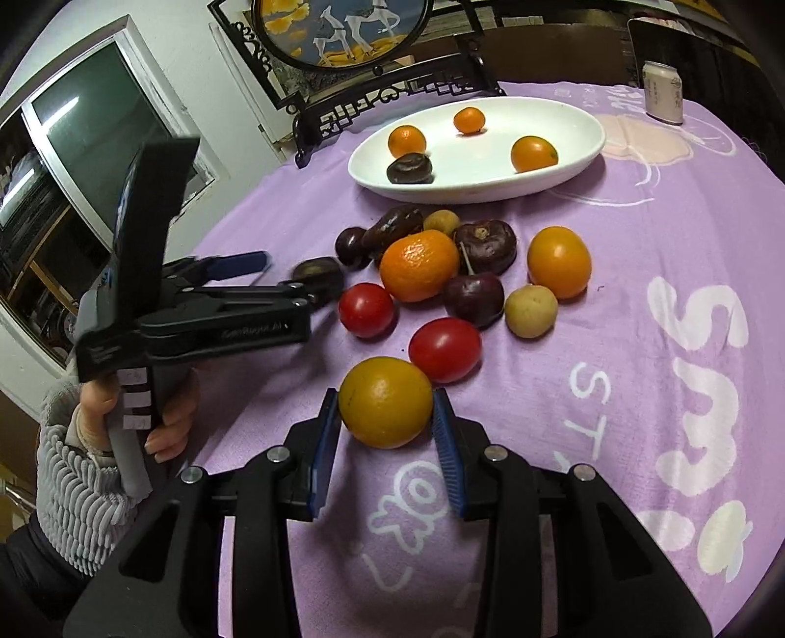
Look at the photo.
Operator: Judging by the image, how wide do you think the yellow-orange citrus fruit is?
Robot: 3.6 cm or so.
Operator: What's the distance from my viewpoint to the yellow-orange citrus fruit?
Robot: Maybe 10.4 cm.
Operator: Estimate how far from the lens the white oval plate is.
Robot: Close to 18.3 cm.
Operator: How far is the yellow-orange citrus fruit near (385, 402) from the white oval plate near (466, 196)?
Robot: Around 14.6 cm.
